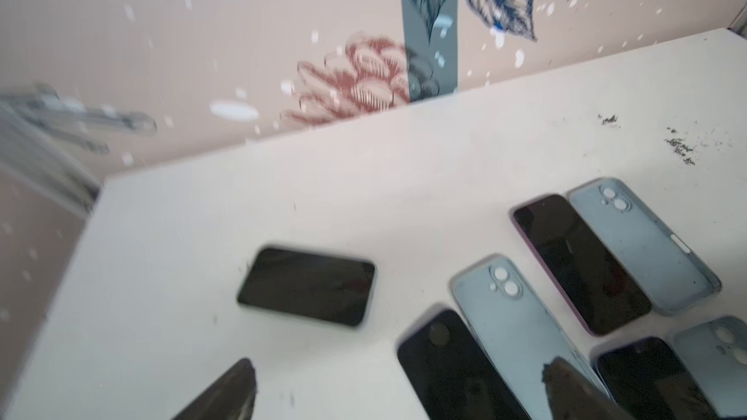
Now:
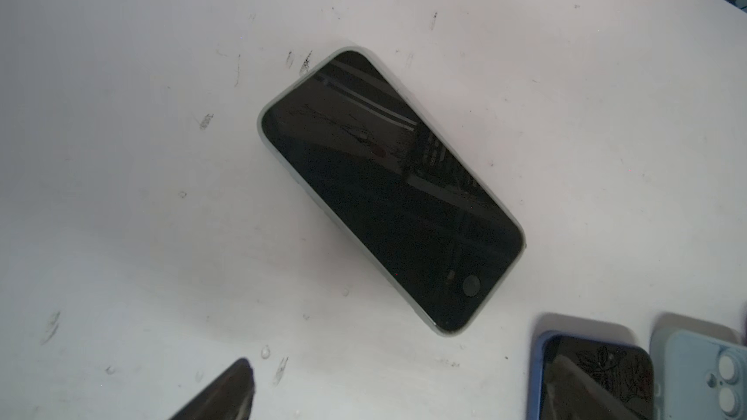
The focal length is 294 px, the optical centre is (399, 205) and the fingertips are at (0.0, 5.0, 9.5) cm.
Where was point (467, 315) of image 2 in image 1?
[360, 316]
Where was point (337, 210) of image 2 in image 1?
[286, 311]
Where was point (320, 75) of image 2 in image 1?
[258, 268]
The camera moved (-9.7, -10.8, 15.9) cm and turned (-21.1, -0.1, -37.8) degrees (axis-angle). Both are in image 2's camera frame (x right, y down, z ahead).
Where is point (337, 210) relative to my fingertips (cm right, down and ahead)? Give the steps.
In image 1: (286, 311)
Lens distortion: small, but non-square pixels can throw off triangulation
Estimated depth ≈ 15.0 cm
Right of the camera = (x - centre x) * depth / focal length = (337 - 399) * 15.0 / 294 = -3.2 cm
Down from the camera = (y - centre y) * depth / focal length = (210 - 205) * 15.0 / 294 = 0.3 cm
Offset = (right, down, depth) - fingertips = (-3.2, 0.3, 15.0) - (0.0, 5.0, 9.5) = (-3.2, -4.7, 5.5) cm
Would the fingertips close on that exact spot? no
